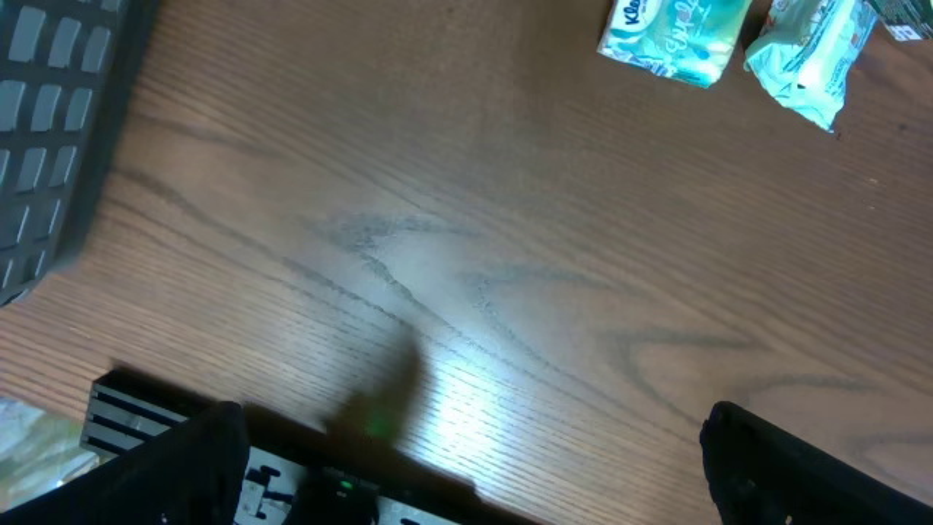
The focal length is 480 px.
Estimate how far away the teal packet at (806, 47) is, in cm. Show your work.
Physical span ~ 5.1 cm
Opposite edges: (764, 27), (848, 67)
Span in pixels = sqrt((848 - 764)**2 + (67 - 27)**2) = 93 px
Distance = focal length * physical span / span in pixels = 480 * 5.1 / 93 = 26.3 cm
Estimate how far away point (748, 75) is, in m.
0.30
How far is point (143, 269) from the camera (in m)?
0.34
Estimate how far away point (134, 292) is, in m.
0.34
